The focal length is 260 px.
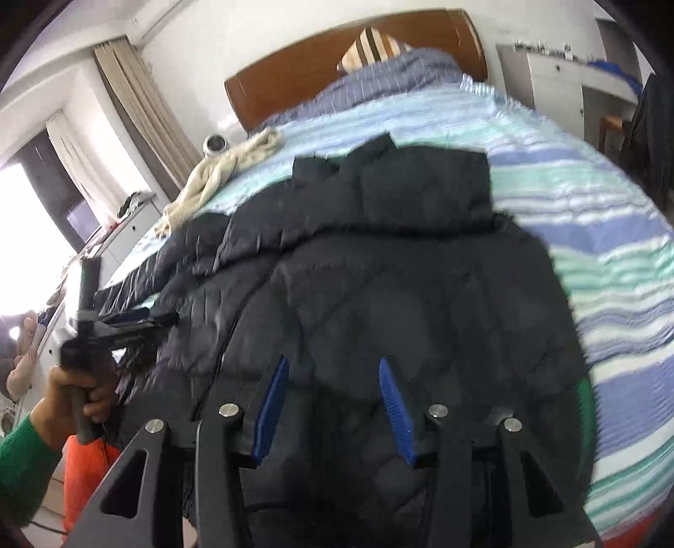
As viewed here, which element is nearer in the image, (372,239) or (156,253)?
(372,239)

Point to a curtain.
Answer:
[139, 106]

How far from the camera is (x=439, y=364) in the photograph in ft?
0.464

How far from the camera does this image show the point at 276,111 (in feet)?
4.783

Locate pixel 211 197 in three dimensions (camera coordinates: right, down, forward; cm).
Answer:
(-40.0, -29.7, 71.4)

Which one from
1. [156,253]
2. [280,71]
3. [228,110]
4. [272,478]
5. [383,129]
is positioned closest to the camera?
[272,478]

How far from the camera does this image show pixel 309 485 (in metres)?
0.110

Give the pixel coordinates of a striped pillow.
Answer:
(373, 47)

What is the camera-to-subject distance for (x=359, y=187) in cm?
30.8

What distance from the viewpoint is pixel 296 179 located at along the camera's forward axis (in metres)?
0.461

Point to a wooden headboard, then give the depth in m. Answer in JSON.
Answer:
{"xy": [303, 80], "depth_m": 1.269}

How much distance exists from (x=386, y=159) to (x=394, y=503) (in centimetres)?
43.5

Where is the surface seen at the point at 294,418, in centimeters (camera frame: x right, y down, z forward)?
(-2.6, 7.6, 14.0)

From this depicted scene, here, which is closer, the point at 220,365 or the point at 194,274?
the point at 220,365

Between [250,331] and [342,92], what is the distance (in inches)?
58.85

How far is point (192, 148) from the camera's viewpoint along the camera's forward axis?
72.18 inches

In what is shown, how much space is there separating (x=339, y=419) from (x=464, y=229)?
19.5cm

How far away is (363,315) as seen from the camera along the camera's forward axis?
0.178 metres

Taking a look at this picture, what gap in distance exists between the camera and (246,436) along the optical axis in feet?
0.201

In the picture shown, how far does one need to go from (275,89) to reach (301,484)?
77.33 inches
